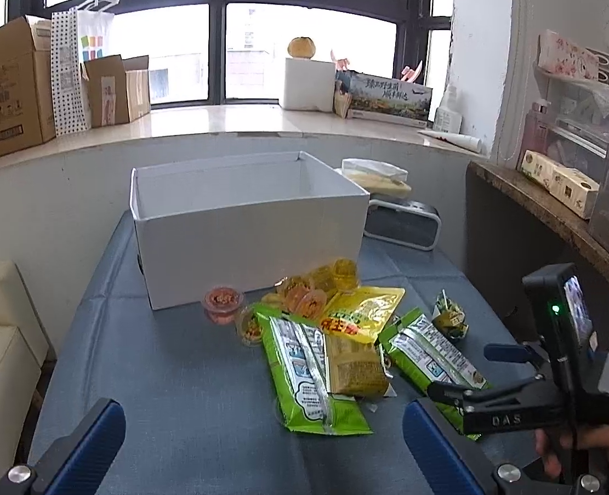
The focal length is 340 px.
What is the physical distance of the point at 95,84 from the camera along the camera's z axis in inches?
28.97

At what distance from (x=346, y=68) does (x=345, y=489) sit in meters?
1.21

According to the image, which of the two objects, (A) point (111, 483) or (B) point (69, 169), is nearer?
(A) point (111, 483)

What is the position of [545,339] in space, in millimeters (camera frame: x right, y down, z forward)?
(165, 52, 179)

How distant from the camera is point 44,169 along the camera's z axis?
0.58m

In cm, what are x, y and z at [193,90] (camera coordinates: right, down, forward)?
(-38.4, -59.4, 109.8)

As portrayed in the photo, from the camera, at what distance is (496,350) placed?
30.2 cm

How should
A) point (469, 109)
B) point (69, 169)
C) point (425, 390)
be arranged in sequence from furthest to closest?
point (469, 109), point (69, 169), point (425, 390)

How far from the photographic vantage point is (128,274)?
0.42 metres

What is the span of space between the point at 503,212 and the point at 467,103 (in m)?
0.36

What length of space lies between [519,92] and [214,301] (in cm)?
95.8

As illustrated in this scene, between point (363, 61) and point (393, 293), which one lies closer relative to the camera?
point (393, 293)

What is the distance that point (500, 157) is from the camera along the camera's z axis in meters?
0.84

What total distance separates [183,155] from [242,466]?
0.61 meters

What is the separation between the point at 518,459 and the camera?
237mm

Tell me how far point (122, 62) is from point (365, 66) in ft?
2.91

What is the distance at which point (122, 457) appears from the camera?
20.7 cm

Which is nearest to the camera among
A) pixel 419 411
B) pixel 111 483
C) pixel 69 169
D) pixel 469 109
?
pixel 419 411

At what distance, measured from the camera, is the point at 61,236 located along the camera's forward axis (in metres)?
0.66

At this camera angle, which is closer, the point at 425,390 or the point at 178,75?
the point at 425,390

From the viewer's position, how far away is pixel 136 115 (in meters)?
0.87

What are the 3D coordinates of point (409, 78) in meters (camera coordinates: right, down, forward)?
(0.368, -0.591, 1.023)

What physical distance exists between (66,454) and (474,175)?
1.00 metres
